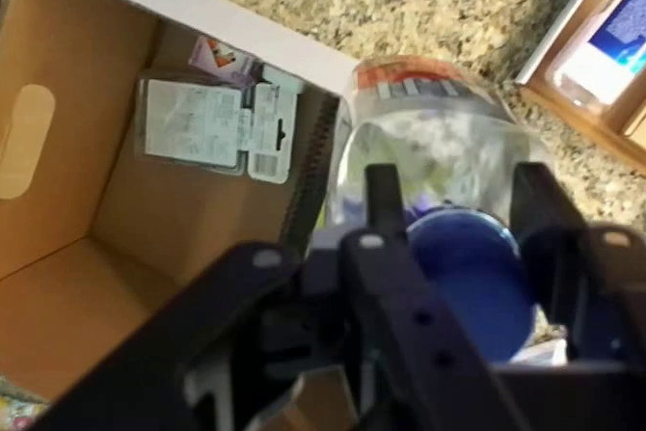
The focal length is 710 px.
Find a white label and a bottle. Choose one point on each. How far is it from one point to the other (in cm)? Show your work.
White label: pixel (194, 112), depth: about 73.4 cm
Bottle: pixel (626, 30), depth: about 58.8 cm
Offset in the image plane: about 39.3 cm
Depth offset = 73.4 - 58.8 = 14.6 cm
Distance = sqrt(offset in the image plane^2 + depth offset^2) = sqrt(39.3^2 + 14.6^2) = 41.9 cm
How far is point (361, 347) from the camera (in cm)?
11.0
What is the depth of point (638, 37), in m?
0.59
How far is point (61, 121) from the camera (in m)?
0.64
